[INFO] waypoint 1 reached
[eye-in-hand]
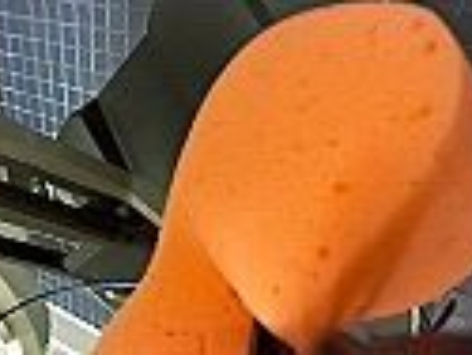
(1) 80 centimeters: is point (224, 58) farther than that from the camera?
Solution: No.
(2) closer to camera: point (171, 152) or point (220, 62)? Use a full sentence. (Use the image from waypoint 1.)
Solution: Of point (171, 152) and point (220, 62), the one in front from the camera's view is point (220, 62).
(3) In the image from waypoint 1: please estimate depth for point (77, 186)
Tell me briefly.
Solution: Measured from the camera, point (77, 186) is 30.8 centimeters away.
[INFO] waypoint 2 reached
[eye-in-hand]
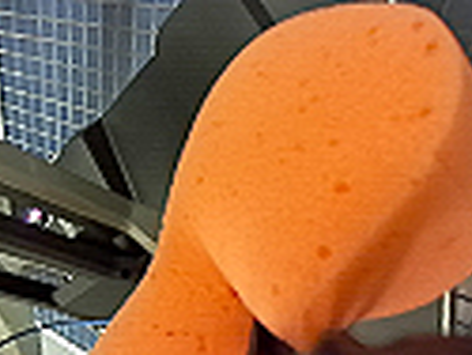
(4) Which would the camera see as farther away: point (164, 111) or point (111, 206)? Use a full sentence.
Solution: Of the two, point (164, 111) and point (111, 206), the farther is point (164, 111).
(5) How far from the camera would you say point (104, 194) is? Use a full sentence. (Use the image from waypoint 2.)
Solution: Seen from the camera, point (104, 194) lies at a depth of 31.2 centimeters.
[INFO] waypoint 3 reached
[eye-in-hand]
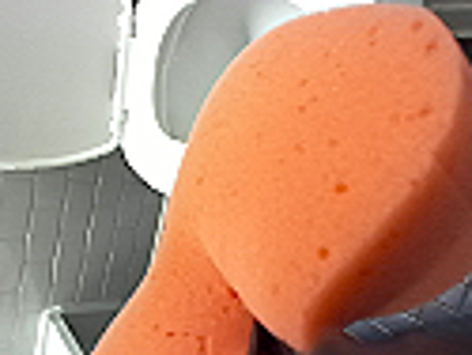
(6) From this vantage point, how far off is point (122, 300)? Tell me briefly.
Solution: Point (122, 300) lies at roughly 106.5 centimeters from the camera.
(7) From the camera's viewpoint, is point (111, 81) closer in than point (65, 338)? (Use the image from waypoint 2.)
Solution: Yes.
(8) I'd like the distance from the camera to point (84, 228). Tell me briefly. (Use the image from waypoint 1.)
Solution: The z-distance from the camera to point (84, 228) is 29.6 centimeters.
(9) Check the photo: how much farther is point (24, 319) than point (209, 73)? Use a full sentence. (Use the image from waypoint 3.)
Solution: The depth gap between point (209, 73) and the farther point (24, 319) is 23.9 centimeters.
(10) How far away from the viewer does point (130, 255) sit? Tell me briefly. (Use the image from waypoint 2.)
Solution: The scene depth at point (130, 255) is 30.8 centimeters.
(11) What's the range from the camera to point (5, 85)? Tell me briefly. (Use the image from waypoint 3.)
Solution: By my estimate, point (5, 85) is 50.1 centimeters from the camera.
